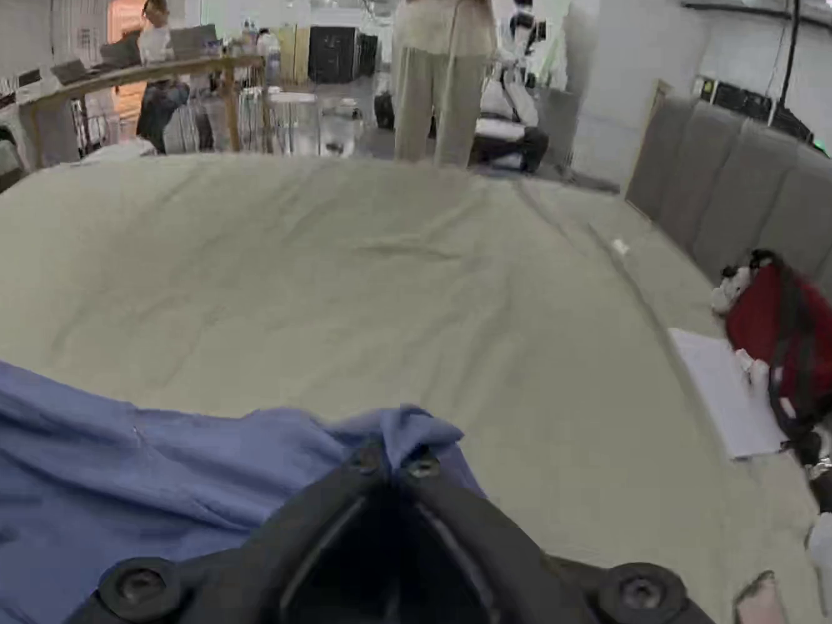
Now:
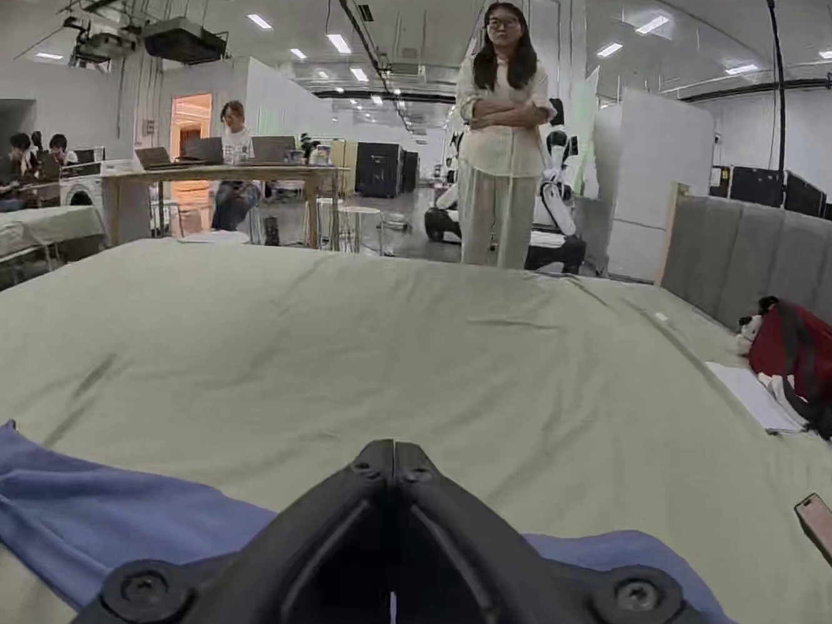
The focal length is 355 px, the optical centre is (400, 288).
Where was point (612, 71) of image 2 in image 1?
out of view
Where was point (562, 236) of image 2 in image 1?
[522, 126]
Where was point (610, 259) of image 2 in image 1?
[574, 157]
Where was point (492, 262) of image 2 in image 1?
[429, 153]
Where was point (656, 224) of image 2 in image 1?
[628, 124]
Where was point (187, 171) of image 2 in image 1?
[101, 80]
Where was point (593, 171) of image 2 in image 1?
[563, 60]
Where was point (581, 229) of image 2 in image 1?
[544, 122]
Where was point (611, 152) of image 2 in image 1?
[584, 42]
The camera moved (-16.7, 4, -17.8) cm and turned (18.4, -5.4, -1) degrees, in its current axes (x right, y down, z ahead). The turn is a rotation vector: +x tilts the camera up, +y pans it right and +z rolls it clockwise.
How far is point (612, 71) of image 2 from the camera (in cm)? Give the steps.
Match in image 1: out of view, so can't triangulate
Depth: about 528.0 cm
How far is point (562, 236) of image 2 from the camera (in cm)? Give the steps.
Match in image 1: (522, 126)
Lens distortion: too large to triangulate
Depth: about 282.4 cm
